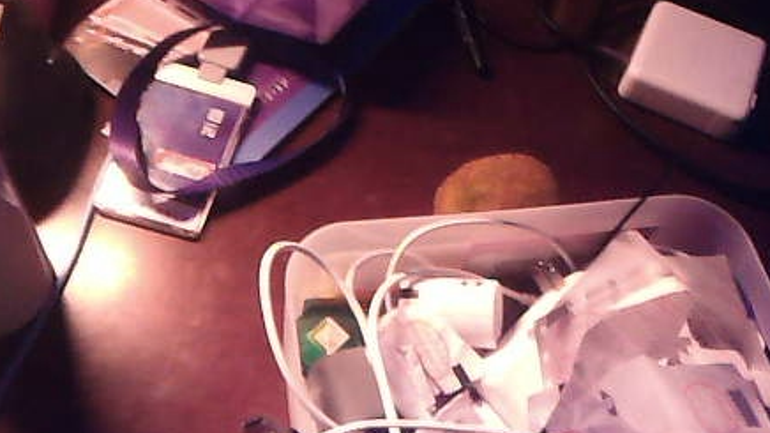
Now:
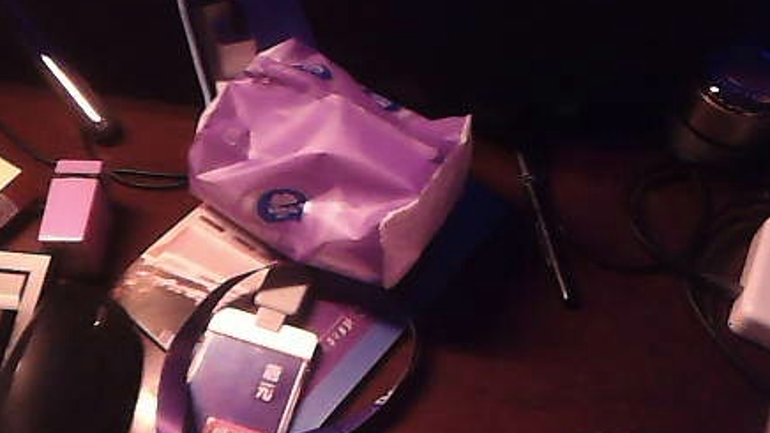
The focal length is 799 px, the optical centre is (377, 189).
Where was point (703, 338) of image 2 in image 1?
[597, 102]
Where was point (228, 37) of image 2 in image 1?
out of view
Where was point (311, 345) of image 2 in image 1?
[250, 96]
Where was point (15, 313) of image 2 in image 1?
out of view
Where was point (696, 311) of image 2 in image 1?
[593, 82]
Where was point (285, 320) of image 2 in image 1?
[226, 74]
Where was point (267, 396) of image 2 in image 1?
[211, 134]
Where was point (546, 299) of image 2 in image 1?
[461, 72]
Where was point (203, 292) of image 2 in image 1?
[149, 49]
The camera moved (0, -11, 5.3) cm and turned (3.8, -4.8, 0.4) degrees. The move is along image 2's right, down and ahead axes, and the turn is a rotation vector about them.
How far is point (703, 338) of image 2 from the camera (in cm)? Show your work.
In image 1: (597, 102)
Lens distortion: small
With the camera's turn undone = (597, 102) rotated by (-3.8, 4.8, -0.4) degrees = (669, 152)
Shift in y = 152 - 338 = -186 px
Pixels from centre = 152 - 189 = -37 px
Depth = (focal length · move down - pixels from centre · move ahead) / shift = (799 · (-11) - (-37) · 5.3) / (-186) = (-8789 - (-196.1)) / (-186) = -8592.9 / (-186) = 46.2 cm
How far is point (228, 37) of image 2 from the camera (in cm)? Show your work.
In image 1: out of view, so can't triangulate
Estimated depth ≈ 51.2 cm
